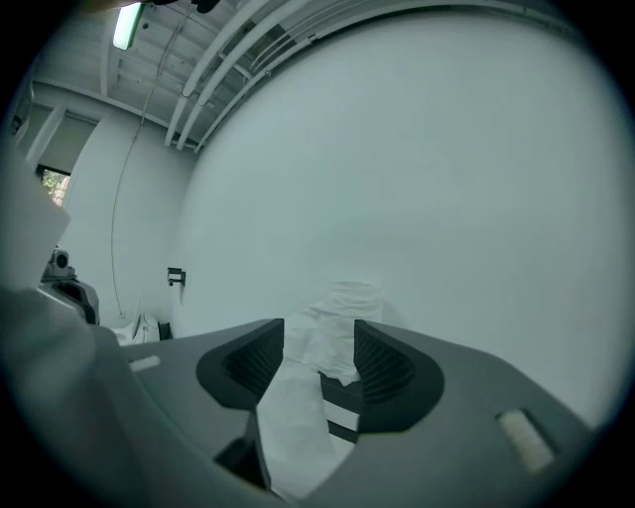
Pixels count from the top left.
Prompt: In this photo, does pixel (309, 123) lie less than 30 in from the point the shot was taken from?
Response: Yes

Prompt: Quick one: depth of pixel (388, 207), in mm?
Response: 203 mm

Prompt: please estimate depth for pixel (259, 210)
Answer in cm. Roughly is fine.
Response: 38 cm

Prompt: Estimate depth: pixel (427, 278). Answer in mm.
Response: 162 mm

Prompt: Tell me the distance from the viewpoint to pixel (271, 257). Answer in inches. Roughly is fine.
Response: 13 in

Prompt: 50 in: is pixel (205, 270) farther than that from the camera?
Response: No

